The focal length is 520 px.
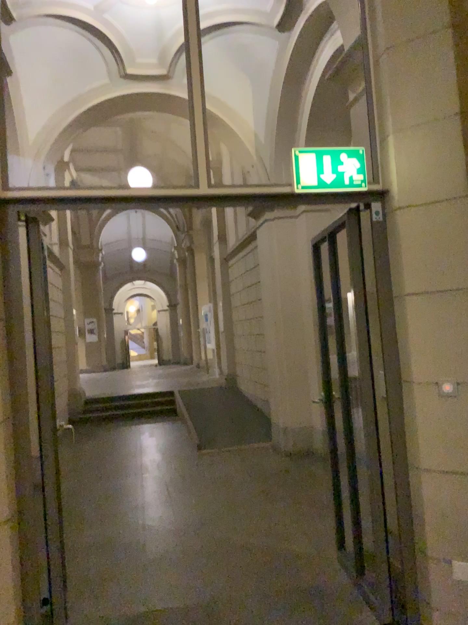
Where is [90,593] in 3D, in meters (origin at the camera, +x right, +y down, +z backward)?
(-0.84, 1.69, -3.07)

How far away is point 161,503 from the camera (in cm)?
456

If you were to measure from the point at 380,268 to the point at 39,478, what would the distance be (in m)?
1.86

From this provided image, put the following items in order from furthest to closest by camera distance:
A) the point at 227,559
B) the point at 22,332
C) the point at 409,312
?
the point at 227,559
the point at 409,312
the point at 22,332

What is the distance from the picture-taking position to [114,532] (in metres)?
3.99

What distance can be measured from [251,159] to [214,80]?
416mm

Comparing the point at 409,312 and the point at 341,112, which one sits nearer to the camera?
the point at 409,312

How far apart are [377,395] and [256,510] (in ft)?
6.93

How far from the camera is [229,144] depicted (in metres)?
2.50

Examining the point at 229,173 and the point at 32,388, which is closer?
the point at 32,388

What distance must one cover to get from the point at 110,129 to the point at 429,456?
209 cm

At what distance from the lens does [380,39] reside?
8.26ft

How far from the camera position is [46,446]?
2.35 metres

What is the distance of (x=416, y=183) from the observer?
2.38m

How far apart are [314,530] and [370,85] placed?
2.94m

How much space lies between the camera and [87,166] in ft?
7.76

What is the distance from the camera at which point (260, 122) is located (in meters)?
2.51

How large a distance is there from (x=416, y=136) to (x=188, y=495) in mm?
3619

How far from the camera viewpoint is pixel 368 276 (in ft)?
8.59

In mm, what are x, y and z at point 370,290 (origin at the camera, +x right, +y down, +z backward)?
(689, -76, -2609)

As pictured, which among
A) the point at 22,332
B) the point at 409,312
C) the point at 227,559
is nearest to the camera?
the point at 22,332

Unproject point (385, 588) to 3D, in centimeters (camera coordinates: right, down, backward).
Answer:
(80, 148, -273)

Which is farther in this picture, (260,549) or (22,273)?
(260,549)
